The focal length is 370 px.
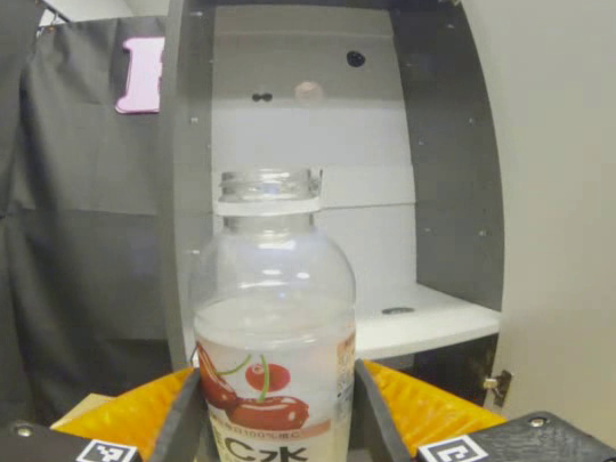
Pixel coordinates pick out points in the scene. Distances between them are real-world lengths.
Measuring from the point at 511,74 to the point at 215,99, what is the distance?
501mm

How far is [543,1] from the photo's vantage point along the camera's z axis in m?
0.237

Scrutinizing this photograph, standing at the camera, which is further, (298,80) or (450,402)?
(298,80)

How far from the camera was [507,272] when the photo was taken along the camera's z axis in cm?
38.4

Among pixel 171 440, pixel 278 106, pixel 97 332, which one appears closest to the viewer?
pixel 171 440

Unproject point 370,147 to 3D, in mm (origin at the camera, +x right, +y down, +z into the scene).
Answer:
(117, -172, 652)

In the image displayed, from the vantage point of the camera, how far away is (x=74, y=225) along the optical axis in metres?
0.873

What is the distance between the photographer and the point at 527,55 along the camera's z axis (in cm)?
29.3

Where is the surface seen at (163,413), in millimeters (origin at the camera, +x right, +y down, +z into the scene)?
(-47, 75, 106)

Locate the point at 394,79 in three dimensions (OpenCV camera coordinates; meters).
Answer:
(0.180, -0.336, 0.657)

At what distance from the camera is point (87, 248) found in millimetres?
877

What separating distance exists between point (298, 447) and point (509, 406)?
0.367 metres

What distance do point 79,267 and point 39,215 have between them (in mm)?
218

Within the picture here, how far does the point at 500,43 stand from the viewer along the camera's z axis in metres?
0.330

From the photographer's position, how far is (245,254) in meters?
0.114

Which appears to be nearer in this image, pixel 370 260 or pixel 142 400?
pixel 142 400

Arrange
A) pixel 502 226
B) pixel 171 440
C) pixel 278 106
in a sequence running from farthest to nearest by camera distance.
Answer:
pixel 278 106 → pixel 502 226 → pixel 171 440

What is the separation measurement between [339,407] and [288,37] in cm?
71.5

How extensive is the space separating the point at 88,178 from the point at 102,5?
7.515ft

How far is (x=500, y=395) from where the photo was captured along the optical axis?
36.1cm

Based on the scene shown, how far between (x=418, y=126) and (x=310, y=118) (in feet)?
0.651

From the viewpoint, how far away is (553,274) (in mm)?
304
